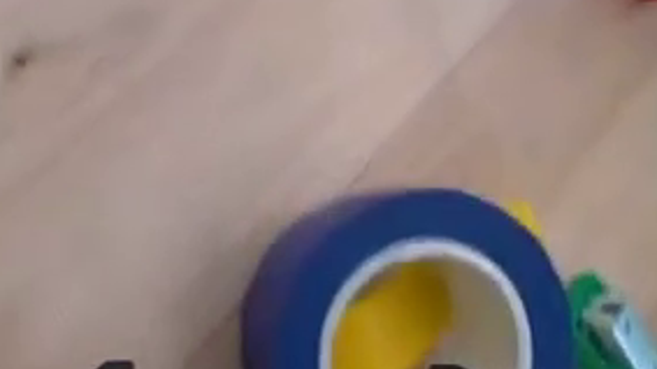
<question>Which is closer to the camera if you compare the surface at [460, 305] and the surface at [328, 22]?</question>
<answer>That would be the surface at [460, 305].</answer>
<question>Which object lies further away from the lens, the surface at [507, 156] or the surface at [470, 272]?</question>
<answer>The surface at [507, 156] lies farther out.</answer>
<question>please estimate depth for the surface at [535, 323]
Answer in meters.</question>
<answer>About 0.148 m.</answer>
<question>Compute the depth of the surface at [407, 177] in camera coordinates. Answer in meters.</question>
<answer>That's 0.183 m.</answer>
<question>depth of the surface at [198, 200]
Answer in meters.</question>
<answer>Approximately 0.152 m.</answer>
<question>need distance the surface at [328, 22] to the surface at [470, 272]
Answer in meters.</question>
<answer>Looks like 0.067 m.</answer>
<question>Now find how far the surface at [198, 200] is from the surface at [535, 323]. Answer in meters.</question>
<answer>Looks like 0.070 m.</answer>
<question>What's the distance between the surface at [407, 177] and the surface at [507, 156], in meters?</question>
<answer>I get 0.034 m.</answer>
